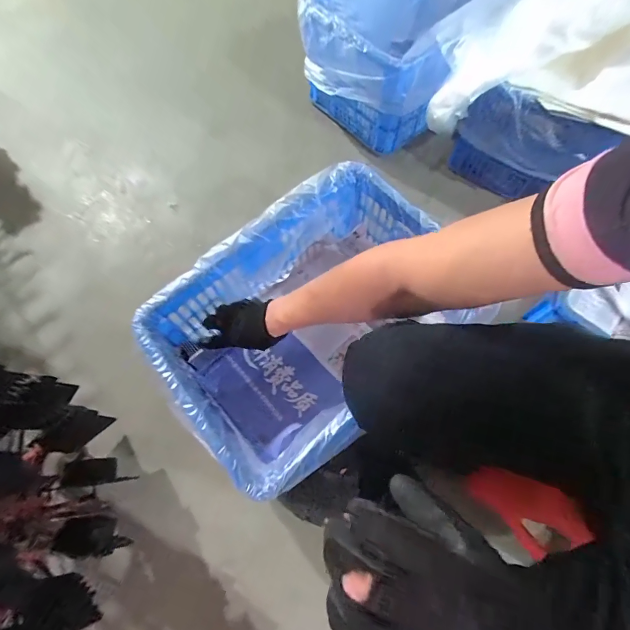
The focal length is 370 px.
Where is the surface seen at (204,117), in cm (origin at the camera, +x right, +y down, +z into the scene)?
(-32.4, -57.8, 109.7)

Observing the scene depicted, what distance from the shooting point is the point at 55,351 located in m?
0.829

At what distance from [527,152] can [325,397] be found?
27.65 inches

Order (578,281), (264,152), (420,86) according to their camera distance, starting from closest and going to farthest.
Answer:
(578,281), (420,86), (264,152)

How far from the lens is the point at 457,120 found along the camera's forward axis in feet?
2.731

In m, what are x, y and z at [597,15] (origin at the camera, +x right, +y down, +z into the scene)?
(0.524, -0.556, 0.694)

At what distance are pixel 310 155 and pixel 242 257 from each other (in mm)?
590

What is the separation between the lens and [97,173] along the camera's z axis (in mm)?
1074

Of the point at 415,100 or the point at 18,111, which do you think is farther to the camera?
the point at 18,111

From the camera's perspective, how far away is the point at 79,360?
0.838 m

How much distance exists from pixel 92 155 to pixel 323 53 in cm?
70.5

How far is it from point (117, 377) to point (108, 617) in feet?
1.454

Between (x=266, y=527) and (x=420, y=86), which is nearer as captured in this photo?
(x=266, y=527)

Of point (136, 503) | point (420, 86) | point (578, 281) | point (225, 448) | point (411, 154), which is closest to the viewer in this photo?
point (578, 281)

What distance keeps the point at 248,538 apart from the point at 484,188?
1013mm

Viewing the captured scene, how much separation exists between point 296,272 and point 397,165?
513mm

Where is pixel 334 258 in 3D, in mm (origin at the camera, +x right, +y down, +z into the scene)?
(43, -126, 831)

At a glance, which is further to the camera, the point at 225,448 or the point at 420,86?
the point at 420,86

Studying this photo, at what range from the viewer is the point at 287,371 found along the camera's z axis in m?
0.744

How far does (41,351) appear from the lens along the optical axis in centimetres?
82.9

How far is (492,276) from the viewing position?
1.046 feet

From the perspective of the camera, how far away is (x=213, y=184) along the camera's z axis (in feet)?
4.022

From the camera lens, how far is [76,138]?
111.3cm
